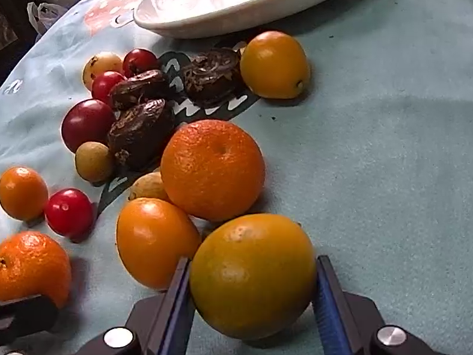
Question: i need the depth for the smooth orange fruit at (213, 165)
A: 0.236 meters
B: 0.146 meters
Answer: B: 0.146 meters

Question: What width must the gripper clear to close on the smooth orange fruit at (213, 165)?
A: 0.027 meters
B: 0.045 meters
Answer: B: 0.045 meters

